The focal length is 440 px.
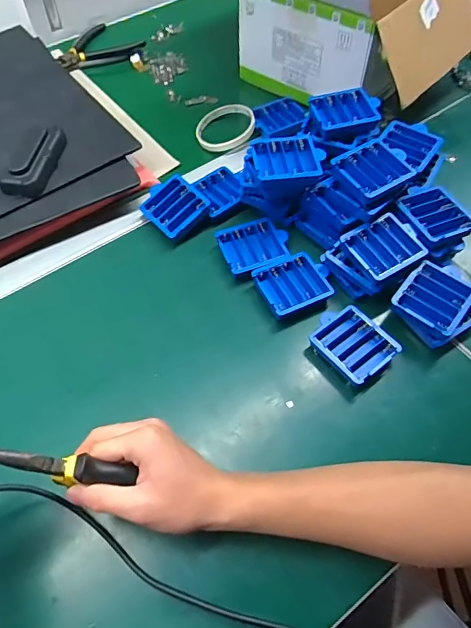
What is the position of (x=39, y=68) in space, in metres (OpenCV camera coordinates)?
(-0.280, -0.350, 0.642)

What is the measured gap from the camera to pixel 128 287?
1.595 feet

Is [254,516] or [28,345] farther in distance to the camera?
[28,345]

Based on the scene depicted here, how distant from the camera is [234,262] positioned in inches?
19.85

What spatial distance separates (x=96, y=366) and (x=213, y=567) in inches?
8.56

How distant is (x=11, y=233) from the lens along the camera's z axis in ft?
1.650

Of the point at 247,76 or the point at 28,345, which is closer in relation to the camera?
the point at 28,345

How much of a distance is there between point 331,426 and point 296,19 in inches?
20.13

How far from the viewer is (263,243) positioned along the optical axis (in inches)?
20.54

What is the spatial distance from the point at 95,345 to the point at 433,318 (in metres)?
0.338

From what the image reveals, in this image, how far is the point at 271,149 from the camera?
499 mm

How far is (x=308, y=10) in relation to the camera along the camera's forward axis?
0.563 metres

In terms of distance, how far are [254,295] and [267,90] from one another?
0.374m

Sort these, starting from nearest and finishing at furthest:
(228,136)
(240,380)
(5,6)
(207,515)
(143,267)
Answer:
(207,515), (240,380), (143,267), (228,136), (5,6)

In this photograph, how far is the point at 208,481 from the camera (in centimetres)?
32.5

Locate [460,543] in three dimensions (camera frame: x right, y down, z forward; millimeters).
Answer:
(154, 158, 303)

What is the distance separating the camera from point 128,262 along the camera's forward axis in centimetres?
50.4

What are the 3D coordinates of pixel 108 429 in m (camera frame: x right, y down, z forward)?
(-0.102, 0.093, 0.351)

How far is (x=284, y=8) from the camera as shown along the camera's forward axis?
1.916ft

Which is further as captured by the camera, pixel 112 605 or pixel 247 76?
pixel 247 76

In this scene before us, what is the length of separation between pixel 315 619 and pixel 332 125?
0.488 metres

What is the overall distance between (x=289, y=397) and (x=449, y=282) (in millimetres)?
201

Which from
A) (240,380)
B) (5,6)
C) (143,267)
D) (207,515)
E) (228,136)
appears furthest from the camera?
(5,6)
